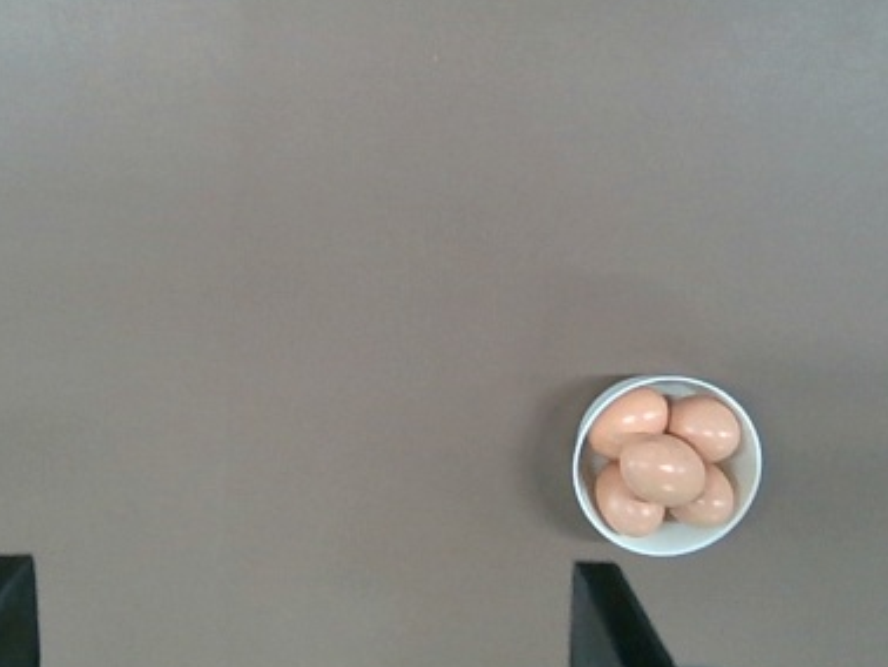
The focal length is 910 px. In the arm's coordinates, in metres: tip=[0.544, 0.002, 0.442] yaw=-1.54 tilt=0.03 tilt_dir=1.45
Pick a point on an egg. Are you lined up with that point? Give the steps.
Egg: pixel (661, 463)
Going straight down, the gripper lands at: (368, 266)
Gap right in the picture ≈ 0.179 m
Gap up in the picture ≈ -0.115 m
Picture right, in the arm's axes = (cos(yaw), sin(yaw)) = (cos(-1.54), sin(-1.54)) = (0.031, -1.000)
Picture up, in the arm's axes = (-sin(yaw), cos(yaw)) = (1.000, 0.031)
Move = gap right × picture right + gap up × picture up = 0.179 × (0.031, -1.000) + (-0.115) × (1.000, 0.031) = (-0.109, -0.183) m
New position = tip + move = (0.544, 0.002) + (-0.109, -0.183) = (0.435, -0.181) m
Length of the move = √((-0.109)² + (-0.183)²) = 0.213 m
Lined up (within 0.02 m)? 0.213 ≥ 0.02, so no
